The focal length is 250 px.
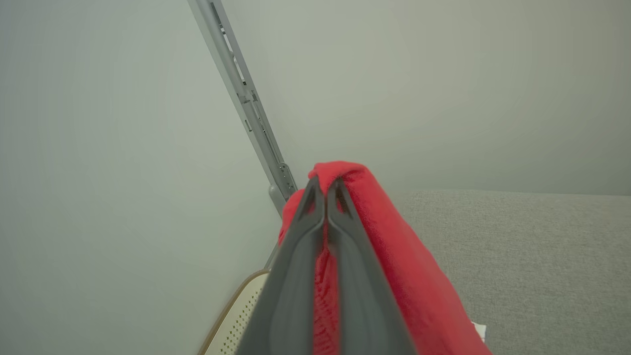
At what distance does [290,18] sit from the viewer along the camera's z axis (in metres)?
0.564

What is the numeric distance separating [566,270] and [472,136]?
1.265ft

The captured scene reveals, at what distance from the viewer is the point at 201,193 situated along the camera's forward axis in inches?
20.38

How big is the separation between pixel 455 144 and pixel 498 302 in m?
0.436

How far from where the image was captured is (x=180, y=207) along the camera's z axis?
474 millimetres

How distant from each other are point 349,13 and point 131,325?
0.719 meters

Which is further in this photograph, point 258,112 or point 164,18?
point 258,112

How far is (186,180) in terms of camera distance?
1.590 ft

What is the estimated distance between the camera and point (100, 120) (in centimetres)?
34.6

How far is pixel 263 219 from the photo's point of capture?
0.727 metres

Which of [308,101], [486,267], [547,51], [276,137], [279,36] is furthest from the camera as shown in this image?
[276,137]

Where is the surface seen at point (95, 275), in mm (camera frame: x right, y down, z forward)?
(-320, 143, 342)

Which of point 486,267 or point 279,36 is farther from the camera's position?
point 279,36

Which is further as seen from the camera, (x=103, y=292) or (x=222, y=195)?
(x=222, y=195)

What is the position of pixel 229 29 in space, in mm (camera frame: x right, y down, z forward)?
(-213, -368, 588)

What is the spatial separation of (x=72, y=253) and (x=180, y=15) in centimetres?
45.3

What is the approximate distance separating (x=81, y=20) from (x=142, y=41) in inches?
3.53

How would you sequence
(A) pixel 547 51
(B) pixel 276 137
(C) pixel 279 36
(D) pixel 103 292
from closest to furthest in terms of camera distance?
(D) pixel 103 292 < (A) pixel 547 51 < (C) pixel 279 36 < (B) pixel 276 137

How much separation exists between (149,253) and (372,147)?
57.0cm

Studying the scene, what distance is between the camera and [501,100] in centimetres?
50.8

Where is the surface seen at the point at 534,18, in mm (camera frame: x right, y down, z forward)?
(393, -286, 409)

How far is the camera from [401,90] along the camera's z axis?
57.4cm

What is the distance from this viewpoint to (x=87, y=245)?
333mm
